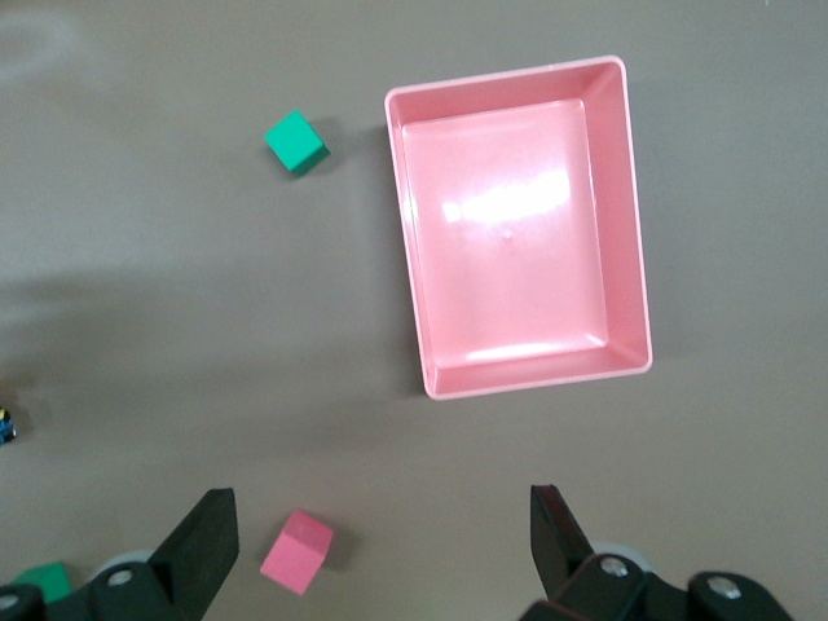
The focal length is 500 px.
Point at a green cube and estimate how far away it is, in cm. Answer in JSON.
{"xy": [294, 141], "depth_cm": 55.5}
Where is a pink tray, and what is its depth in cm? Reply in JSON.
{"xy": [515, 168], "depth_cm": 60.0}
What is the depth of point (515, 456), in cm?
64.3
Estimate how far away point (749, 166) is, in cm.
59.1
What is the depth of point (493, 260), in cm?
61.4
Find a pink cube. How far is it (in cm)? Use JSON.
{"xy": [298, 555], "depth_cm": 60.1}
